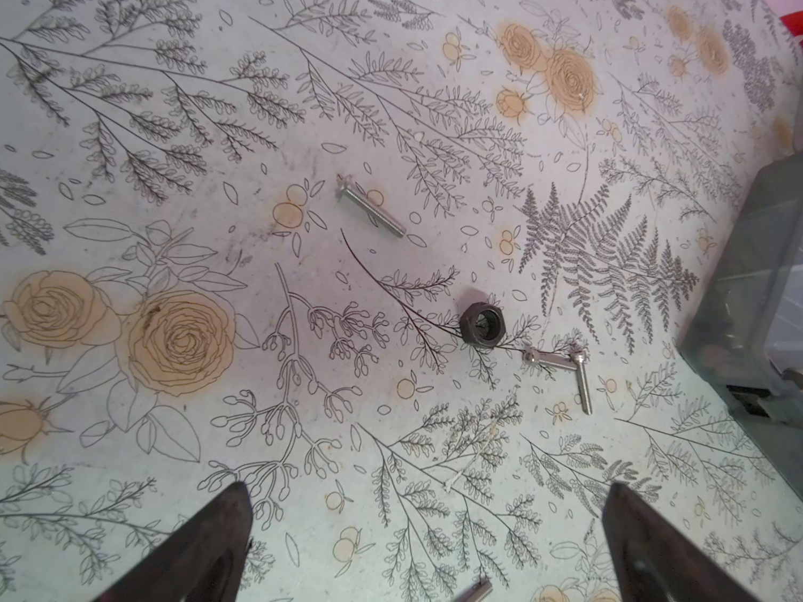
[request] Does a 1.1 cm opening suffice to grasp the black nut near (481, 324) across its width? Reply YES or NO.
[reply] NO
